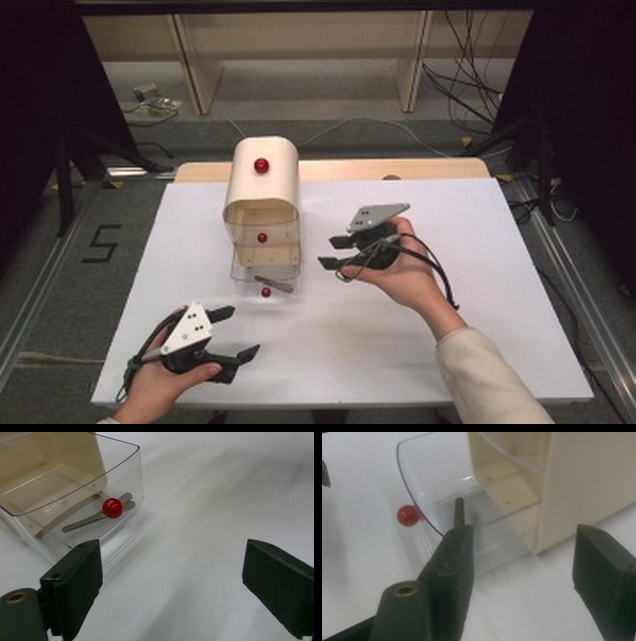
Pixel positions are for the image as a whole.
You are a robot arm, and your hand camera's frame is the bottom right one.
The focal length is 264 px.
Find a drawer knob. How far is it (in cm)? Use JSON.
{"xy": [408, 514], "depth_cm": 20.4}
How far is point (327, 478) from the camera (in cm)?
21.1
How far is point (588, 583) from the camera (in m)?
0.085
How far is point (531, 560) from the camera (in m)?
0.244
